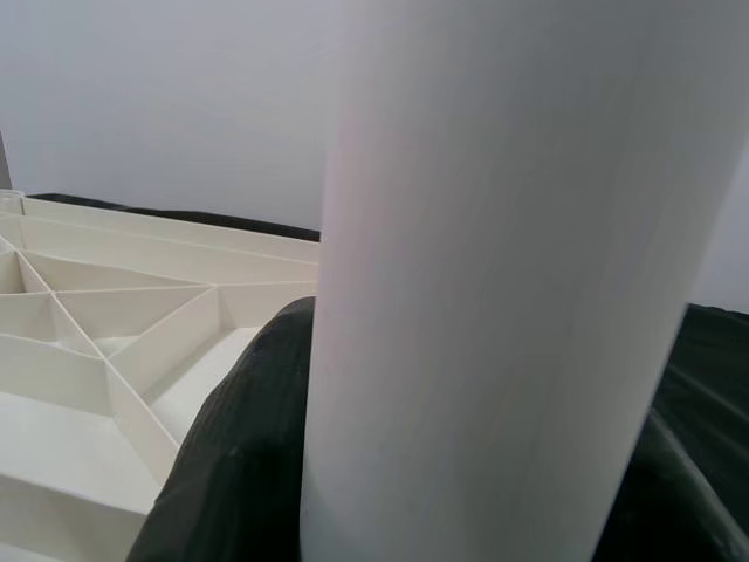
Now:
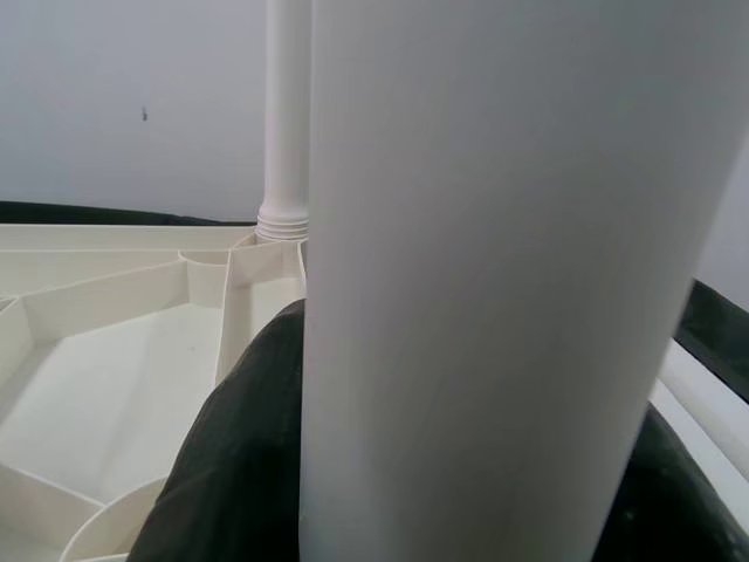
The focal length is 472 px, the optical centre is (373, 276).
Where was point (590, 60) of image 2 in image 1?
out of view
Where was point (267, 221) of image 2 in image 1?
hidden
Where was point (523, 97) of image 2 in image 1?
out of view
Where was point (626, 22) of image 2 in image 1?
out of view
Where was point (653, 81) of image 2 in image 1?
out of view
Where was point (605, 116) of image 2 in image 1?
out of view
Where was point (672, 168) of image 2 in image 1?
out of view
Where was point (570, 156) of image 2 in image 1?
out of view
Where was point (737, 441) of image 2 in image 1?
out of view
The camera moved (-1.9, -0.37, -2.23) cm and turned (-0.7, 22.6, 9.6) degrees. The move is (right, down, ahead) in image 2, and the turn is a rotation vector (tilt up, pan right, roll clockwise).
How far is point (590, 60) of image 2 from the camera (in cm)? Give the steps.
In image 1: out of view, so can't triangulate
Estimated depth ~ 4.2 cm
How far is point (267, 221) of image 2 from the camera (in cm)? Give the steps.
In image 1: hidden, so can't triangulate
Estimated depth ~ 40.3 cm
